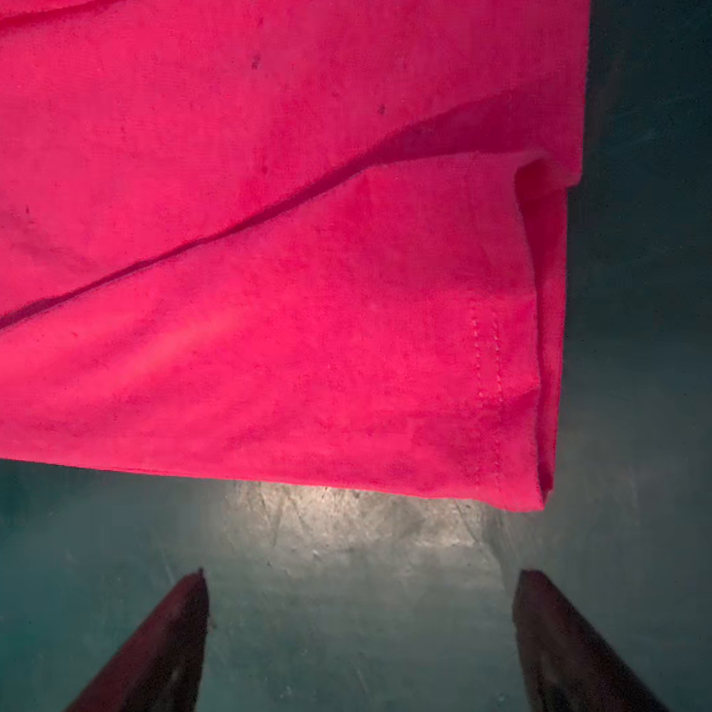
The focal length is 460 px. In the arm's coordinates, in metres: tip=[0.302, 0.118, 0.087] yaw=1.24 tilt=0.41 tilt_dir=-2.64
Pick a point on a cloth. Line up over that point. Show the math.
Cloth: pixel (149, 218)
Going straight down, the gripper lands at: (406, 459)
Gap right in the image ≈ -0.099 m
Gap up in the image ≈ 0.080 m
Image right, in the arm's axes = (cos(yaw), sin(yaw)) = (cos(1.24), sin(1.24)) = (0.325, 0.946)
Image up, in the arm's axes = (-sin(yaw), cos(yaw)) = (-0.946, 0.325)
Move = gap right * image right + gap up * image up = -0.099 * (0.325, 0.946) + 0.080 * (-0.946, 0.325) = (-0.108, -0.068) m
Target = tip + move = (0.302, 0.118) + (-0.108, -0.068) = (0.194, 0.050) m
Distance to move = sqrt((-0.108)^2 + (-0.068)^2) = 0.128 m
Already lined up (within 0.02 m)? 0.128 >= 0.02, so no
